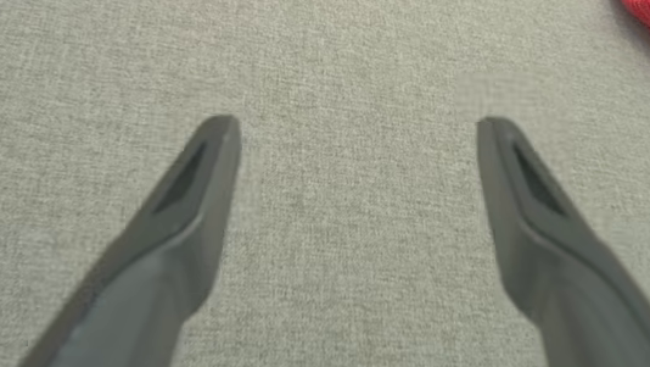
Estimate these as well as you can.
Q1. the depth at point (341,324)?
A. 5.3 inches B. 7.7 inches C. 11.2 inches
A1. B

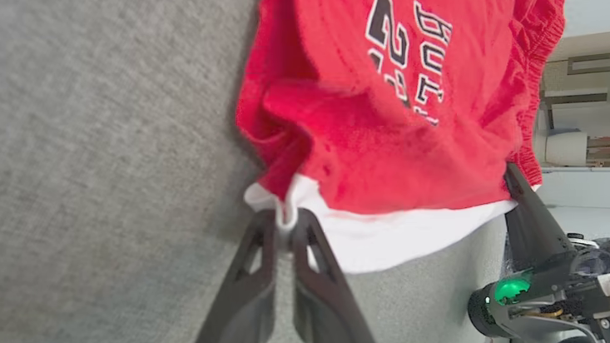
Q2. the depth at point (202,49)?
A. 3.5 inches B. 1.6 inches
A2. A

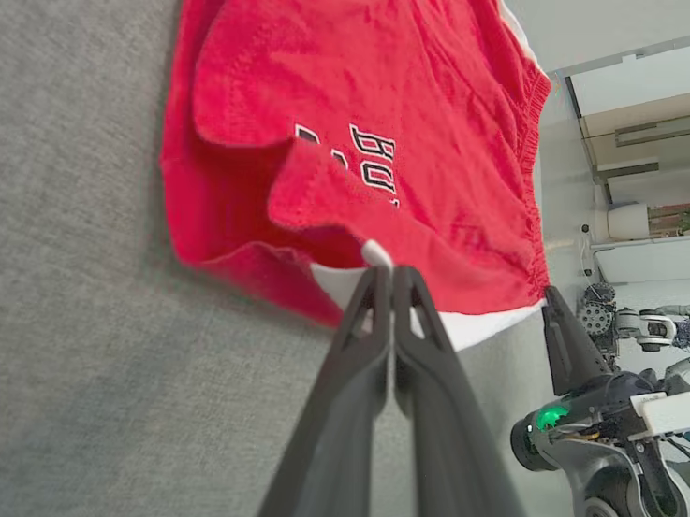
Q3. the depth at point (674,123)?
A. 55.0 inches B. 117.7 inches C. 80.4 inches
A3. B

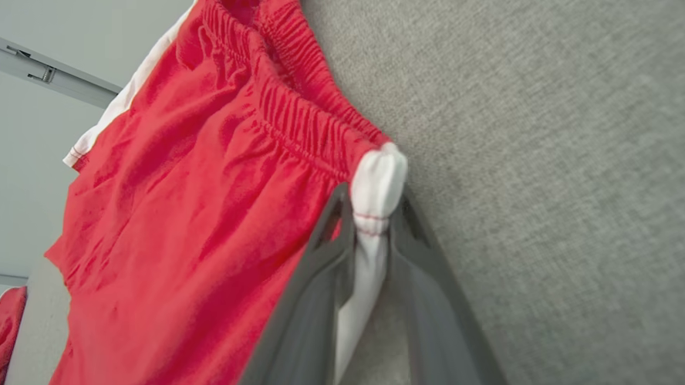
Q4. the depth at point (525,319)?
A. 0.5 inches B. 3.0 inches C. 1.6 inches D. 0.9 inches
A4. B

